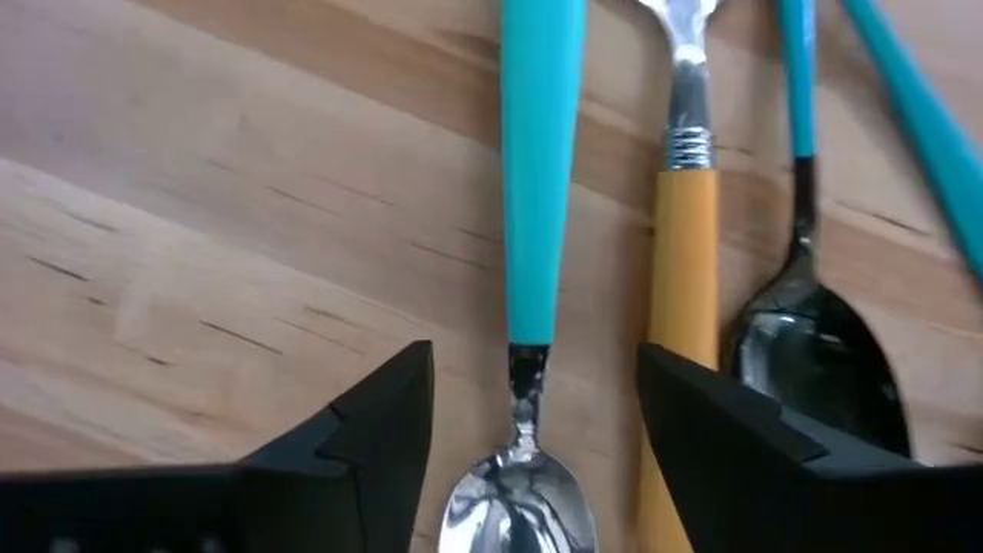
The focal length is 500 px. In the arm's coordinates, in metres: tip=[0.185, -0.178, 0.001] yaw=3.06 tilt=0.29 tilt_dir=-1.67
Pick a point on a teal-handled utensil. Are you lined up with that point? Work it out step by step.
Teal-handled utensil: at (516, 509)
Where the gripper would land: (549, 360)
Offset right in the picture ≈ -0.007 m
Offset up in the picture ≈ -0.037 m
Picture right, in the arm's axes = (cos(yaw), sin(yaw)) = (cos(3.06), sin(3.06)) = (-0.997, 0.082)
Picture up, in the arm's axes = (-sin(yaw), cos(yaw)) = (-0.082, -0.997)
Move = offset right * picture right + offset up * picture up = -0.007 * (-0.997, 0.082) + (-0.037) * (-0.082, -0.997) = (0.010, 0.036) m
Goal = tip + move = (0.185, -0.178) + (0.010, 0.036) = (0.195, -0.142) m
Distance to move = sqrt(0.010^2 + 0.036^2) = 0.037 m
Lined up (within 0.02 m)? 0.037 >= 0.02, so no
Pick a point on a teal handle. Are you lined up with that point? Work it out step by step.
Teal handle: at (538, 162)
Where the gripper would land: (549, 360)
Offset right in the picture ≈ -0.003 m
Offset up in the picture ≈ 0.041 m
Picture right, in the arm's axes = (cos(yaw), sin(yaw)) = (cos(3.06), sin(3.06)) = (-0.997, 0.082)
Picture up, in the arm's axes = (-sin(yaw), cos(yaw)) = (-0.082, -0.997)
Move = offset right * picture right + offset up * picture up = -0.003 * (-0.997, 0.082) + 0.041 * (-0.082, -0.997) = (0.000, -0.041) m
Goal = tip + move = (0.185, -0.178) + (0.000, -0.041) = (0.185, -0.219) m
Distance to move = sqrt(0.000^2 + (-0.041)^2) = 0.041 m
Lined up (within 0.02 m)? 0.041 >= 0.02, so no
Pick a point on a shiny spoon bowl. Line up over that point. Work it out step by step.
Shiny spoon bowl: at (807, 355)
Where the gripper would land: (549, 360)
Offset right in the picture ≈ 0.059 m
Offset up in the picture ≈ 0.001 m
Picture right, in the arm's axes = (cos(yaw), sin(yaw)) = (cos(3.06), sin(3.06)) = (-0.997, 0.082)
Picture up, in the arm's axes = (-sin(yaw), cos(yaw)) = (-0.082, -0.997)
Move = offset right * picture right + offset up * picture up = 0.059 * (-0.997, 0.082) + 0.001 * (-0.082, -0.997) = (-0.059, 0.004) m
Goal = tip + move = (0.185, -0.178) + (-0.059, 0.004) = (0.126, -0.174) m
Distance to move = sqrt((-0.059)^2 + 0.004^2) = 0.059 m
Lined up to begin with (within 0.02 m)? 0.059 >= 0.02, so no
